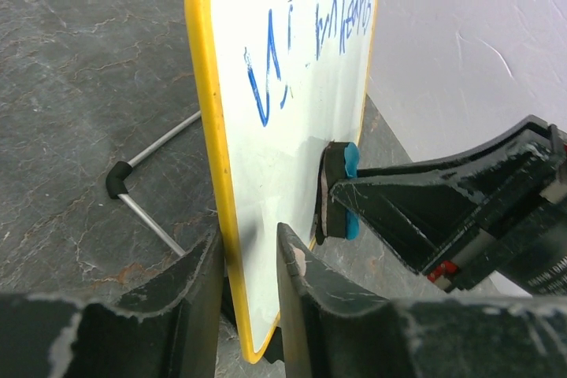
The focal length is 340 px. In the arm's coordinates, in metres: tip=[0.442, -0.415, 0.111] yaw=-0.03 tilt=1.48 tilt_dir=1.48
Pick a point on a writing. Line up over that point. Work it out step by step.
Writing: at (257, 92)
Spot straight below the gripper: (249, 232)
Offset right in the image ≈ -0.028 m (as if seen from straight overhead; perspective puts the point's pixel right of the landing spot)
Offset up in the image ≈ 0.030 m
Image right, in the arm's axes = (cos(yaw), sin(yaw)) = (cos(-0.03), sin(-0.03)) = (1.000, -0.030)
Image up, in the arm's axes = (-sin(yaw), cos(yaw)) = (0.030, 1.000)
Move = offset right * image right + offset up * image up = -0.028 * (1.000, -0.030) + 0.030 * (0.030, 1.000) = (-0.027, 0.031) m
Target = tip + move = (0.442, -0.415) + (-0.027, 0.031) = (0.415, -0.384) m
Length of the move = sqrt((-0.027)^2 + 0.031^2) = 0.041 m
Lined up before moving (within 0.02 m)? 0.041 >= 0.02, so no
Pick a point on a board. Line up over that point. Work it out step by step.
Board: at (286, 157)
Spot straight below the gripper: (249, 232)
Offset right in the image ≈ 0.014 m
Offset up in the image ≈ 0.039 m
Image right, in the arm's axes = (cos(yaw), sin(yaw)) = (cos(-0.03), sin(-0.03)) = (1.000, -0.030)
Image up, in the arm's axes = (-sin(yaw), cos(yaw)) = (0.030, 1.000)
Move = offset right * image right + offset up * image up = 0.014 * (1.000, -0.030) + 0.039 * (0.030, 1.000) = (0.015, 0.039) m
Target = tip + move = (0.442, -0.415) + (0.015, 0.039) = (0.457, -0.376) m
Length of the move = sqrt(0.015^2 + 0.039^2) = 0.042 m
Lined up before moving (within 0.02 m)? 0.042 >= 0.02, so no
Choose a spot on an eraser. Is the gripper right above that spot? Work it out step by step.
Eraser: at (336, 161)
Spot straight below the gripper: (249, 232)
Offset right in the image ≈ 0.079 m
Offset up in the image ≈ 0.079 m
Image right, in the arm's axes = (cos(yaw), sin(yaw)) = (cos(-0.03), sin(-0.03)) = (1.000, -0.030)
Image up, in the arm's axes = (-sin(yaw), cos(yaw)) = (0.030, 1.000)
Move = offset right * image right + offset up * image up = 0.079 * (1.000, -0.030) + 0.079 * (0.030, 1.000) = (0.081, 0.077) m
Target = tip + move = (0.442, -0.415) + (0.081, 0.077) = (0.523, -0.338) m
Length of the move = sqrt(0.081^2 + 0.077^2) = 0.112 m
Lined up (within 0.02 m)? 0.112 >= 0.02, so no
